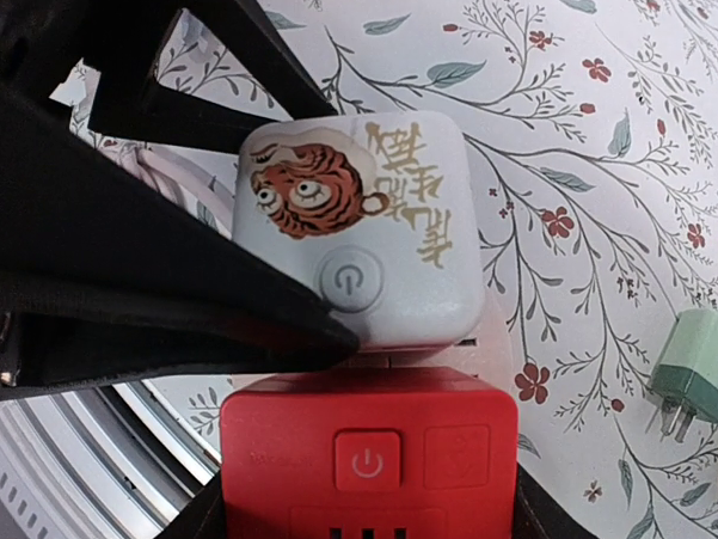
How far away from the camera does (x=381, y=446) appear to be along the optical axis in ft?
0.228

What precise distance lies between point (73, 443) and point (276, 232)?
195mm

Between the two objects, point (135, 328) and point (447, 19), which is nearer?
point (135, 328)

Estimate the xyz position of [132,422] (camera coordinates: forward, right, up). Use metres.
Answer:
(0.174, -0.115, -0.077)

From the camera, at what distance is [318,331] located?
0.067 metres

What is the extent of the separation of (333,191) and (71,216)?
0.200ft

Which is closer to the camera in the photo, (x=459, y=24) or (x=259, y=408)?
(x=259, y=408)

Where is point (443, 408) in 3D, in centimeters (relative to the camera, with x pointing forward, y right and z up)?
(7.1, 1.6, -2.6)

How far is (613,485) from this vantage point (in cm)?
15.5

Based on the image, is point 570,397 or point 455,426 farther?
point 570,397

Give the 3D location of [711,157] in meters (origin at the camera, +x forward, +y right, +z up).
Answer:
(0.169, 0.205, 0.065)

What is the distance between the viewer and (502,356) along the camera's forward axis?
0.166m

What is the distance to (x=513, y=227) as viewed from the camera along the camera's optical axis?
0.565 feet

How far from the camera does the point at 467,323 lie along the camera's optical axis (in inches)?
3.19

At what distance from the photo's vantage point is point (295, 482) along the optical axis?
2.75 inches

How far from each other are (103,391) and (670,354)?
0.933 ft

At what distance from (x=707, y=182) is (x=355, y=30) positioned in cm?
21.4

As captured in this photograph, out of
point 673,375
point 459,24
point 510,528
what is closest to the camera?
point 510,528

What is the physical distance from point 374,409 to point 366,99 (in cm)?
15.4

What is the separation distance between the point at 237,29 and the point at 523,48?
0.537 ft

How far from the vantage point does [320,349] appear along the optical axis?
2.80 inches

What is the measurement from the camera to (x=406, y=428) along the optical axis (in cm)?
7.1

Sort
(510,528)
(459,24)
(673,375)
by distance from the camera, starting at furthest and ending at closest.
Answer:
(459,24)
(673,375)
(510,528)
